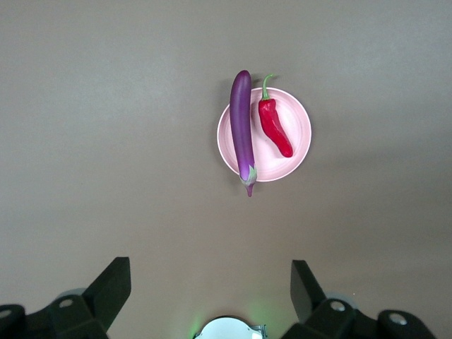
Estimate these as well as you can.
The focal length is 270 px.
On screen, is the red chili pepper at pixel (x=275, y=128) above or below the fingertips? above
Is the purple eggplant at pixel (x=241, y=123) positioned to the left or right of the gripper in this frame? right
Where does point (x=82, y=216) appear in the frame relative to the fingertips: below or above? above
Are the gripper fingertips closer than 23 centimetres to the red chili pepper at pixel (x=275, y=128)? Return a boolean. false
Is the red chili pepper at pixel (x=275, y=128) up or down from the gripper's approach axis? up
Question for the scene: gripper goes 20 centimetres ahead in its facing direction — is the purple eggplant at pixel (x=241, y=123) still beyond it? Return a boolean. true
